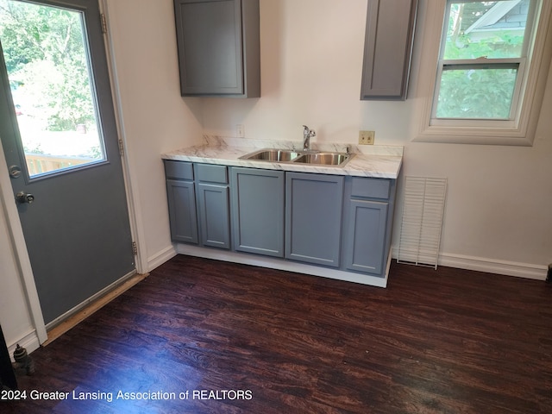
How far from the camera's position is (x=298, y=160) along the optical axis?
9.68 feet

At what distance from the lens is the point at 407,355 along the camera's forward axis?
6.55 feet

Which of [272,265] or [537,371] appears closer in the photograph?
[537,371]

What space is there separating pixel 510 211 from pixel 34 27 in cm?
346

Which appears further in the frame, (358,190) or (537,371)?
(358,190)

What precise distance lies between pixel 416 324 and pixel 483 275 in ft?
3.35

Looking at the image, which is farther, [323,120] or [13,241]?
[323,120]

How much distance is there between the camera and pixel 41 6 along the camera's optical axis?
195 cm

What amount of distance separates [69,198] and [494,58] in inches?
123

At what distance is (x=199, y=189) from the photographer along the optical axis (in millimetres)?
2932

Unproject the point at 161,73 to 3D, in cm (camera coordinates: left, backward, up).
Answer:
(93, -283, 109)

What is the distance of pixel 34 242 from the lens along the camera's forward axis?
6.60 ft

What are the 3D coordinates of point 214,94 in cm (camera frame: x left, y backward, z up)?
(53, -297, 96)

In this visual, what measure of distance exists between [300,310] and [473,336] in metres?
1.08

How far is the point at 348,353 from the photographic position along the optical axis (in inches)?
79.4

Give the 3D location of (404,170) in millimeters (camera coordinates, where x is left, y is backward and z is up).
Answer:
(-1083, -2939, 310)

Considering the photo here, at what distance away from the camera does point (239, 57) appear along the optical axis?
2803 mm

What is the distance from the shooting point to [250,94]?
298cm

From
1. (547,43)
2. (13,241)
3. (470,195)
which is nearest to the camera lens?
(13,241)

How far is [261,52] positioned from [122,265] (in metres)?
2.13

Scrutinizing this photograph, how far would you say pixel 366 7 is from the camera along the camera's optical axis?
2.67m

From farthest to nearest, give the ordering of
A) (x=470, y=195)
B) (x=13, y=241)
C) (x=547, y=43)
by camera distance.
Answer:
(x=470, y=195)
(x=547, y=43)
(x=13, y=241)

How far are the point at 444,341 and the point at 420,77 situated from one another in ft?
6.25
